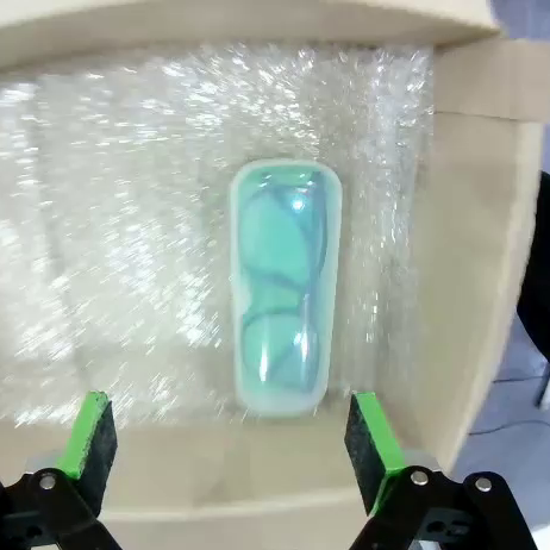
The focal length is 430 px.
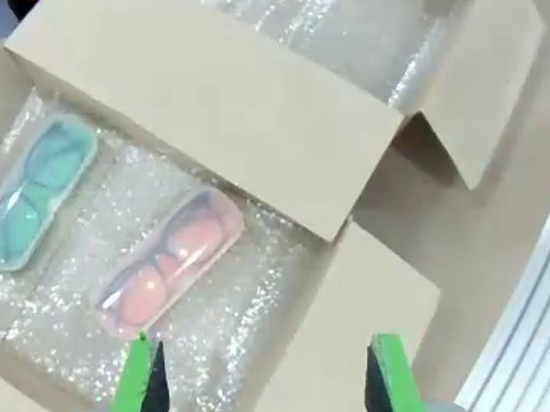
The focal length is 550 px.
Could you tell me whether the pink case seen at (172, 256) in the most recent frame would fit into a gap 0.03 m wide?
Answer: Nope
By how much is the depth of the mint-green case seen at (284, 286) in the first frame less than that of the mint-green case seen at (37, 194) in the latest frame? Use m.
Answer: 0.29 m
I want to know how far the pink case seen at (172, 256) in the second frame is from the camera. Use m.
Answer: ~0.52 m
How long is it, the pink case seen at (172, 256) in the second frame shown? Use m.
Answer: ~0.16 m
